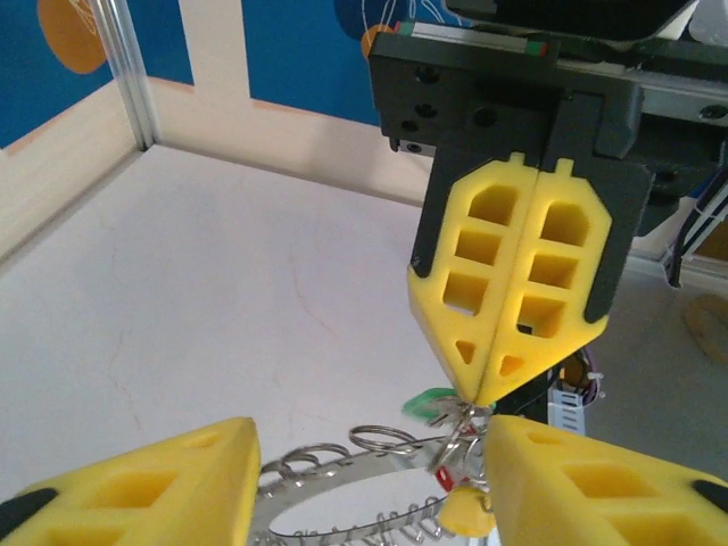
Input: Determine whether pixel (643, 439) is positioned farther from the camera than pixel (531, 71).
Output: Yes.
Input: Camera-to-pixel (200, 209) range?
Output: Approx. 30.7in.
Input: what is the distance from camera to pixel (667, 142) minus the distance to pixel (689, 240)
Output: Approx. -23.8in.
